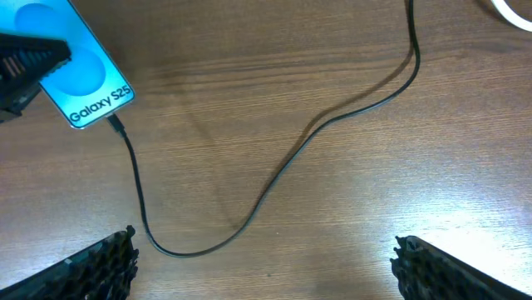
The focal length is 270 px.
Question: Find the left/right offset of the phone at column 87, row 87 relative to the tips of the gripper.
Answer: left 18.1cm

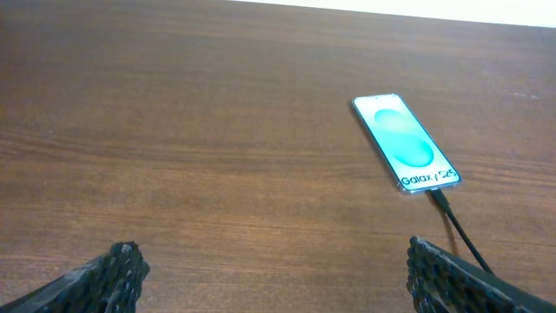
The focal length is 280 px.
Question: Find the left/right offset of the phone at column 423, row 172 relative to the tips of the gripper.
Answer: right 15.6cm

